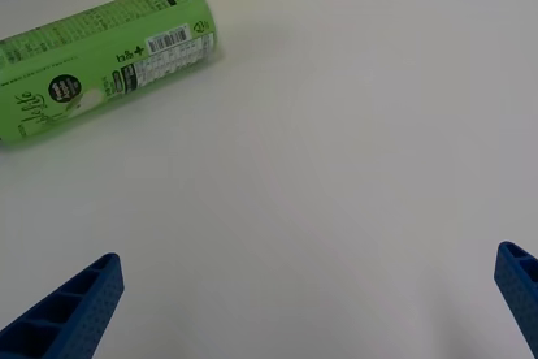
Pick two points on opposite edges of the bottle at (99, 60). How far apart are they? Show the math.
True size ≈ 6.2 cm
Opposite edges: (82, 13), (114, 99)
Size in pixels = √((114 - 82)² + (99 - 13)²) = 92 px
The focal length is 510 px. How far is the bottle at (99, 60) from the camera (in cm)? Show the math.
Distance = focal length · true size / size in pixels = 510 · 6.2 / 92 = 34.4 cm
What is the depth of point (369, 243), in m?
0.268
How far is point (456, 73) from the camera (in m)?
0.383
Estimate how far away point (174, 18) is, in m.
0.361
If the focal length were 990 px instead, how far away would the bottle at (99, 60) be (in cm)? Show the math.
Distance = focal length · true size / size in pixels = 990 · 6.2 / 92 = 66.7 cm
